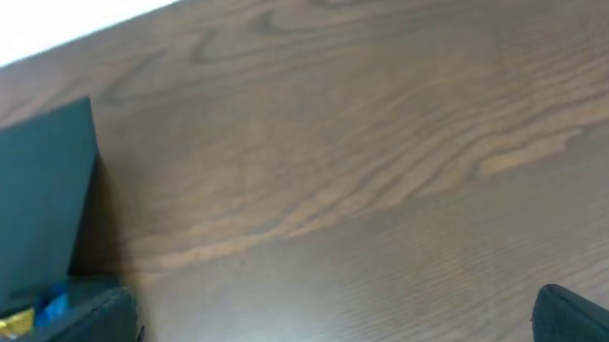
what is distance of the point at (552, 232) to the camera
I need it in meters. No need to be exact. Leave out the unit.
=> 0.41
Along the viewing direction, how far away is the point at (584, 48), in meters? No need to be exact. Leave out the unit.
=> 0.44
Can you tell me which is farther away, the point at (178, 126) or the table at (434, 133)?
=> point at (178, 126)
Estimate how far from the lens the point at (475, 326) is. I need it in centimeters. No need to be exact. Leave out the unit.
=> 41
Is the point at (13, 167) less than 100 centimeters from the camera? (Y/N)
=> Y
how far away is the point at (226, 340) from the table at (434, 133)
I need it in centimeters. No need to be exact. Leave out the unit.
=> 33
